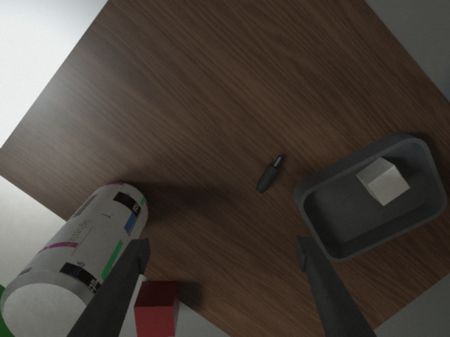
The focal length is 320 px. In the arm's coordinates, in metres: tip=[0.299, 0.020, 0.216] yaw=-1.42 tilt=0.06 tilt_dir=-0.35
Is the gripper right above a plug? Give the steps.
Plug: pixel (268, 175)
Where the gripper would land: (220, 165)
Error right in the image ≈ 0.042 m
Error up in the image ≈ -0.006 m
Image right, in the arm's axes = (cos(yaw), sin(yaw)) = (cos(-1.42), sin(-1.42)) = (0.150, -0.989)
Image up, in the arm's axes = (-sin(yaw), cos(yaw)) = (0.989, 0.150)
Move = error right × image right + error up × image up = 0.042 × (0.150, -0.989) + (-0.006) × (0.989, 0.150) = (0.000, -0.042) m
Goal = tip + move = (0.299, 0.020) + (0.000, -0.042) = (0.299, -0.022) m
Length of the move = √(0.000² + (-0.042)²) = 0.042 m
Lined up (within 0.02 m)? 0.042 ≥ 0.02, so no
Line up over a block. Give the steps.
Block: pixel (383, 180)
Where the gripper would land: (220, 165)
Error right in the image ≈ 0.133 m
Error up in the image ≈ -0.007 m
Image right, in the arm's axes = (cos(yaw), sin(yaw)) = (cos(-1.42), sin(-1.42)) = (0.150, -0.989)
Image up, in the arm's axes = (-sin(yaw), cos(yaw)) = (0.989, 0.150)
Move = error right × image right + error up × image up = 0.133 × (0.150, -0.989) + (-0.007) × (0.989, 0.150) = (0.013, -0.133) m
Goal = tip + move = (0.299, 0.020) + (0.013, -0.133) = (0.312, -0.113) m
Length of the move = √(0.013² + (-0.133)²) = 0.134 m
Already lined up (within 0.02 m)? 0.134 ≥ 0.02, so no
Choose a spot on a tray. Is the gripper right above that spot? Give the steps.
Tray: pixel (358, 210)
Where the gripper would land: (220, 165)
Error right in the image ≈ 0.127 m
Error up in the image ≈ -0.047 m
Image right, in the arm's axes = (cos(yaw), sin(yaw)) = (cos(-1.42), sin(-1.42)) = (0.150, -0.989)
Image up, in the arm's axes = (-sin(yaw), cos(yaw)) = (0.989, 0.150)
Move = error right × image right + error up × image up = 0.127 × (0.150, -0.989) + (-0.047) × (0.989, 0.150) = (-0.027, -0.133) m
Goal = tip + move = (0.299, 0.020) + (-0.027, -0.133) = (0.272, -0.113) m
Length of the move = √((-0.027)² + (-0.133)²) = 0.136 m
Lined up (within 0.02 m)? 0.136 ≥ 0.02, so no
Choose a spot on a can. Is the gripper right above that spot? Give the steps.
Can: pixel (74, 263)
Where the gripper would land: (220, 165)
Error right in the image ≈ -0.081 m
Error up in the image ≈ -0.014 m
Image right, in the arm's axes = (cos(yaw), sin(yaw)) = (cos(-1.42), sin(-1.42)) = (0.150, -0.989)
Image up, in the arm's axes = (-sin(yaw), cos(yaw)) = (0.989, 0.150)
Move = error right × image right + error up × image up = -0.081 × (0.150, -0.989) + (-0.014) × (0.989, 0.150) = (-0.026, 0.078) m
Goal = tip + move = (0.299, 0.020) + (-0.026, 0.078) = (0.273, 0.098) m
Length of the move = √((-0.026)² + 0.078²) = 0.082 m
Lined up (within 0.02 m)? 0.082 ≥ 0.02, so no
